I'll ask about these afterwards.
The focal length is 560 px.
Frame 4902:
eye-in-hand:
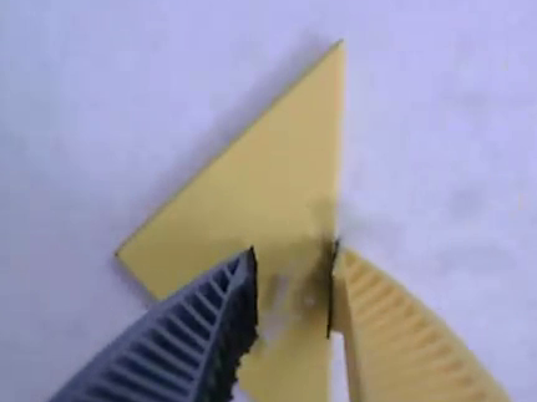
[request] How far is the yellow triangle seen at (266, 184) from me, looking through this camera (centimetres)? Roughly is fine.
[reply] Around 12 centimeters
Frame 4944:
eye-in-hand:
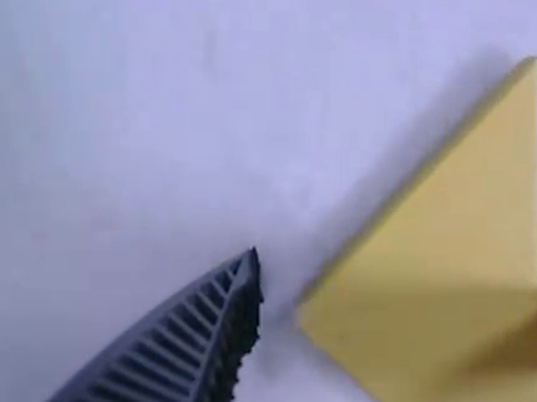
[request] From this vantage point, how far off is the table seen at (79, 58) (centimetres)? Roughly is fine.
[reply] Around 12 centimeters
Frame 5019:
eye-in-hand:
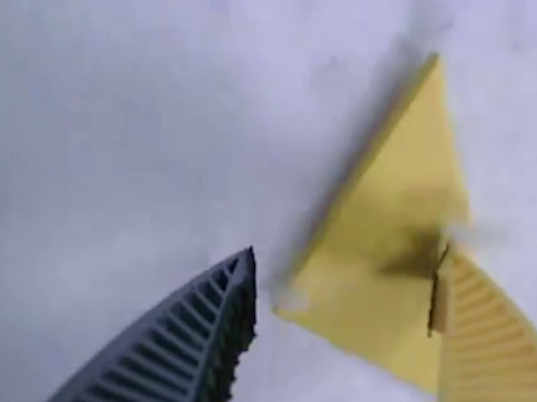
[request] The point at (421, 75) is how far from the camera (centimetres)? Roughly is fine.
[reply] Around 12 centimeters
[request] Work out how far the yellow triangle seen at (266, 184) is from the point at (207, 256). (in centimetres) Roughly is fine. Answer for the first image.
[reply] Around 2 centimeters
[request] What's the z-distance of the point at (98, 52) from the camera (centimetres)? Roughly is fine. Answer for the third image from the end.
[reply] Around 12 centimeters
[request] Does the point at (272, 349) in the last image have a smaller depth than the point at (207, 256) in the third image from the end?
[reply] No
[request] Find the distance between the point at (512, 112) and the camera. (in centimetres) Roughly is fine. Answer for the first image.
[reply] Around 12 centimeters
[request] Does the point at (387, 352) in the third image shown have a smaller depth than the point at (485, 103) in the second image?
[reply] No
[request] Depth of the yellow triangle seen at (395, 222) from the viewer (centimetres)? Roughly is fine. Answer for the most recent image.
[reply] Around 12 centimeters
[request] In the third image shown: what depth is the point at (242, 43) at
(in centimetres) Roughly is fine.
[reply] Around 12 centimeters
